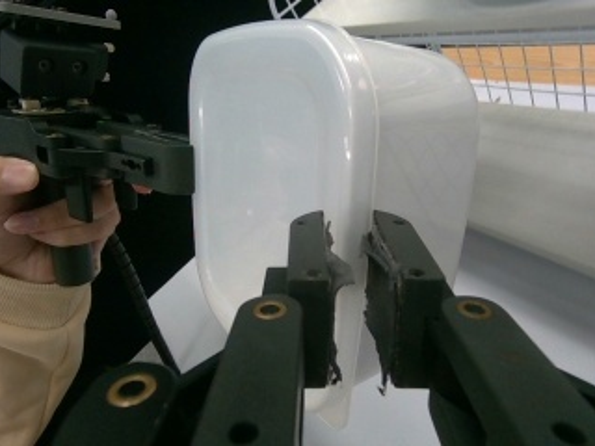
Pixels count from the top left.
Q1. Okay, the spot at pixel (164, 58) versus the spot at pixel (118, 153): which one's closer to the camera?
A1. The spot at pixel (118, 153).

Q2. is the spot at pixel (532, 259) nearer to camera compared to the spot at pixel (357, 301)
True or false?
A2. False.

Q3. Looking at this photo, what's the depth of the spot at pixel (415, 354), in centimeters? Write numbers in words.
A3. Seven centimetres.

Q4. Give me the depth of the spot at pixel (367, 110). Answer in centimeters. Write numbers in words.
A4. Nine centimetres.

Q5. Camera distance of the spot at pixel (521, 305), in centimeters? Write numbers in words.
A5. Twenty-nine centimetres.

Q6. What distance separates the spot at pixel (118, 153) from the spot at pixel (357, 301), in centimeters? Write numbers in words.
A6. Fifteen centimetres.

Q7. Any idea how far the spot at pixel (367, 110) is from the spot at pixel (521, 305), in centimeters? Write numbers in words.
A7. Twenty-seven centimetres.

